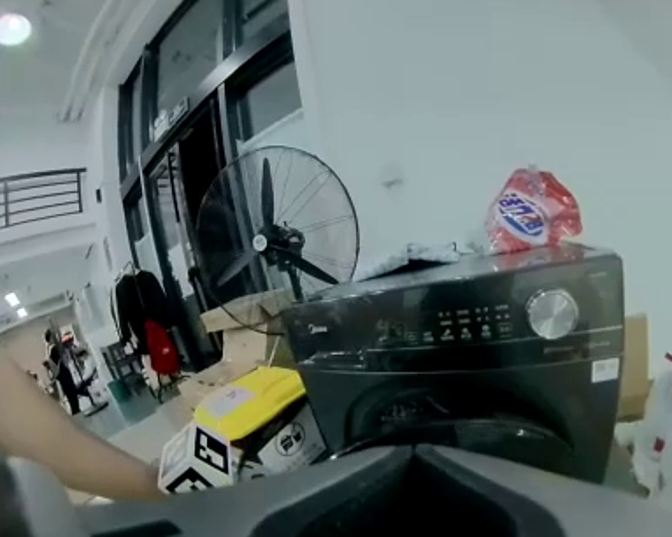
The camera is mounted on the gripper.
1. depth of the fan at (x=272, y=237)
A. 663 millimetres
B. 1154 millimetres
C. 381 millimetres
B
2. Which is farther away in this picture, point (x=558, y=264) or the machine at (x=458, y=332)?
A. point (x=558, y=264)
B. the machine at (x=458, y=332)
B
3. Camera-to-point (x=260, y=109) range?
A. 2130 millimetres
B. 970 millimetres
A
